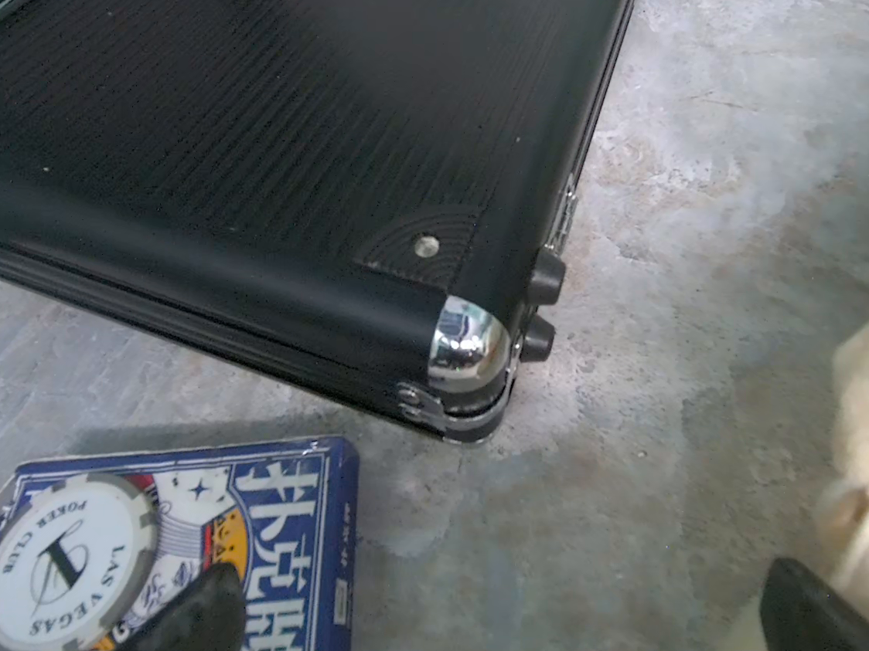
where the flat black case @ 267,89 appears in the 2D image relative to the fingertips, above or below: above
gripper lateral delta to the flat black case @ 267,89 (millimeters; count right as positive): -74
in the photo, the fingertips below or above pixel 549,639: above
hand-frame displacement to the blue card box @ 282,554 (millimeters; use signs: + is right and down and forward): [-56, 30, 25]
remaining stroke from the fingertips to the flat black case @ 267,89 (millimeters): 107
